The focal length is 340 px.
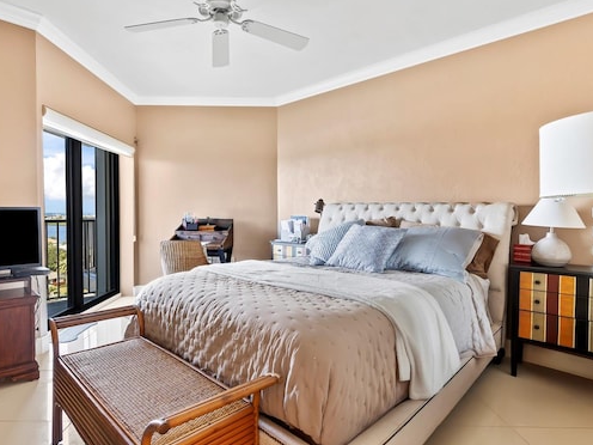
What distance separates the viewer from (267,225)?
4864mm

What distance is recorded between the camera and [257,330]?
149 cm

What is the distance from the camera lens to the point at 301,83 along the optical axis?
423 centimetres

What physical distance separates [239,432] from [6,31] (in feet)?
11.0

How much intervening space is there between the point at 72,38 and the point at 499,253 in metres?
4.15

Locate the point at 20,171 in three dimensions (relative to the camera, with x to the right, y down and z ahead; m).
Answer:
(-2.28, -0.42, 2.63)

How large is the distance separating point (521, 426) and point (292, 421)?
1.56 metres

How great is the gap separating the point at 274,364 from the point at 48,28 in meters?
3.32

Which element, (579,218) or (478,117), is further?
(478,117)

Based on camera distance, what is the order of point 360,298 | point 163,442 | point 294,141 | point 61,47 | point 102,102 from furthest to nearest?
point 294,141, point 102,102, point 61,47, point 360,298, point 163,442

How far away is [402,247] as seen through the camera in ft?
9.16

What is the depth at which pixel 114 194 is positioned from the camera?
15.3ft

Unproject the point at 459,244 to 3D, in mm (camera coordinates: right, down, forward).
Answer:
(1198, 165, 2629)

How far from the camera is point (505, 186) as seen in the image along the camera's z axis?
3023mm

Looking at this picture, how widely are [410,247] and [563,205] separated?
3.38 ft

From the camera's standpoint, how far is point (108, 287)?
4.57 metres

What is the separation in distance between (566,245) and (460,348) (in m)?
1.24

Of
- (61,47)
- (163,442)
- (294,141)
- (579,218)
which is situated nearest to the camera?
(163,442)

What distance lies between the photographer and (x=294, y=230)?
168 inches

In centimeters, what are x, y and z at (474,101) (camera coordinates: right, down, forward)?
(158, -109, 319)

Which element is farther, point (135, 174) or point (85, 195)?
point (135, 174)

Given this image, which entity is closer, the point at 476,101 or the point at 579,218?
the point at 579,218

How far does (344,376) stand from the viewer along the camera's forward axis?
1.30 meters
